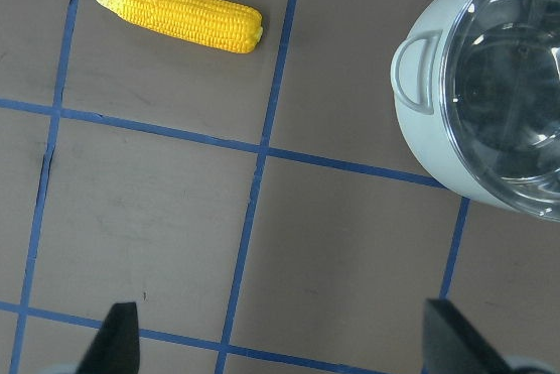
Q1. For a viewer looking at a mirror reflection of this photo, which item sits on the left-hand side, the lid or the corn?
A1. the lid

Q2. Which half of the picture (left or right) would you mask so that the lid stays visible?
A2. left

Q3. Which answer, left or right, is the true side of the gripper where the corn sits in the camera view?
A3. left

